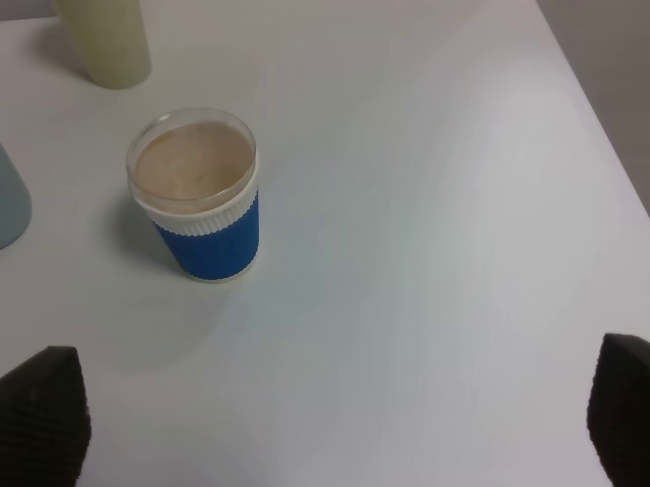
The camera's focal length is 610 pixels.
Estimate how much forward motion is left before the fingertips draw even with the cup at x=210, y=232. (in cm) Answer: 22.3
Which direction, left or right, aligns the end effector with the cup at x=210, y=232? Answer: left
